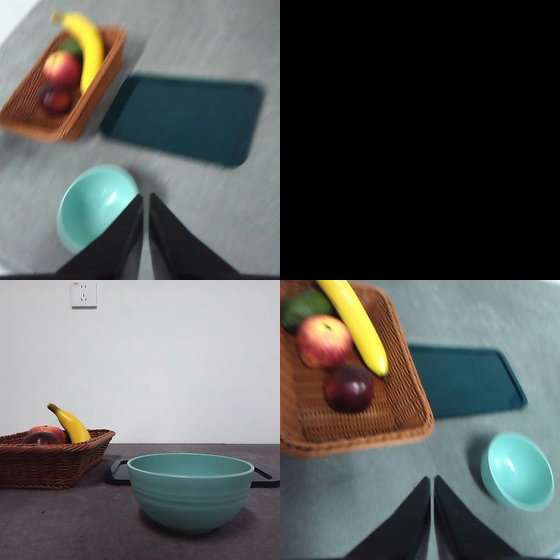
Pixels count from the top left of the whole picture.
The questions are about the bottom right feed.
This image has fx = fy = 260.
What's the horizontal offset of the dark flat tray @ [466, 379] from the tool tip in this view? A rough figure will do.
My estimate is 7 cm right.
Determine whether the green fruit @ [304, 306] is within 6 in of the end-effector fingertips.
No
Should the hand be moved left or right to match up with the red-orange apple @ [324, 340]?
The answer is left.
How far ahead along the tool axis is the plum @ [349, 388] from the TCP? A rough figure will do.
Close to 22 cm.
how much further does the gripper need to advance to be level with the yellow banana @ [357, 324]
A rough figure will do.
Approximately 32 cm.
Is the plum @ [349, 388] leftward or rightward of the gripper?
Left, as far as I can tell.
